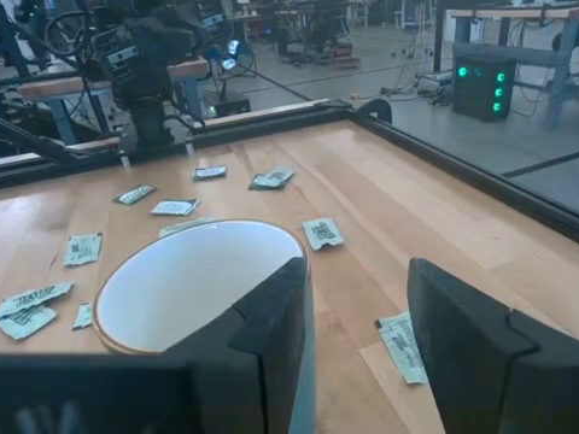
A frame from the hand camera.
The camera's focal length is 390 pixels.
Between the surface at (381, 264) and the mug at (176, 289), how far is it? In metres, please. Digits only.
0.222

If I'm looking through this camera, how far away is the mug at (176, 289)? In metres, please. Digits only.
0.179

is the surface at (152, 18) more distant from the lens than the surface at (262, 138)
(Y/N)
N

